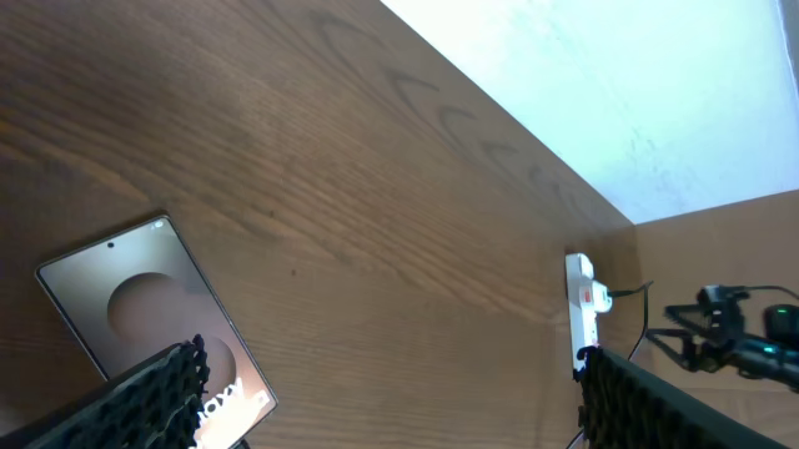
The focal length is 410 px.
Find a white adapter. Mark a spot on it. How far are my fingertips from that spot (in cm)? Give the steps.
Where the fingertips would meet: at (398, 368), depth ≈ 9.5 cm
White adapter: at (589, 298), depth ≈ 68.2 cm
Forward = object depth − fingertip depth = 68.2 − 9.5 = 58.7 cm
Right of the fingertips ≈ 31.7 cm
Down from the fingertips ≈ 9.0 cm
Straight-line distance = √(forward² + right² + down²) = √(58.7² + 31.7² + 9.0²) = 67.3 cm
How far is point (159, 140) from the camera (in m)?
0.292
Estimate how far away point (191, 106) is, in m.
0.315
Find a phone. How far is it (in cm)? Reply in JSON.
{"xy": [129, 288], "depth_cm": 25.2}
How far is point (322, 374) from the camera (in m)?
0.345
